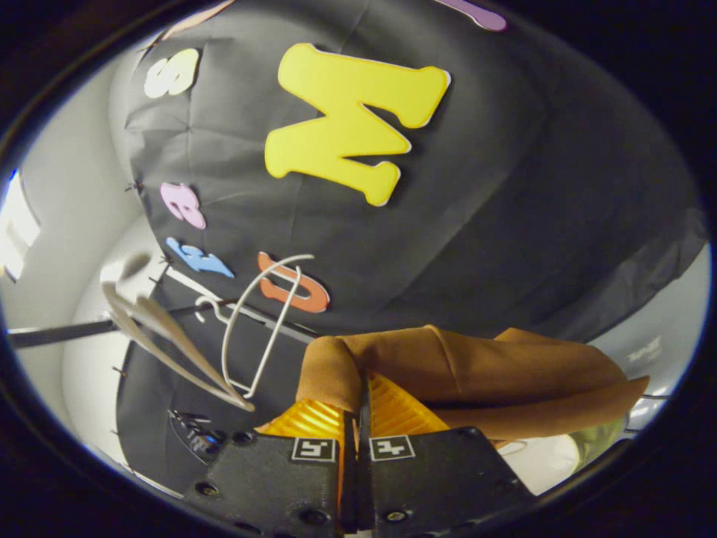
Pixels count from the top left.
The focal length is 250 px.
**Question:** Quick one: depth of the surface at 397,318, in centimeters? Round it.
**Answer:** 81 cm.

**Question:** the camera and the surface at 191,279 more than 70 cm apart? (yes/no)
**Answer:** Yes.

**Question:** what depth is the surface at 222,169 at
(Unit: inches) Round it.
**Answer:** 20 in.

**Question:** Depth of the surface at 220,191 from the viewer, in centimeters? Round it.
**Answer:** 56 cm.

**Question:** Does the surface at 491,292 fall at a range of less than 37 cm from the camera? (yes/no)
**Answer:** No.

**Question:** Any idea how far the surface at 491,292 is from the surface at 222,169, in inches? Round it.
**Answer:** 33 in.

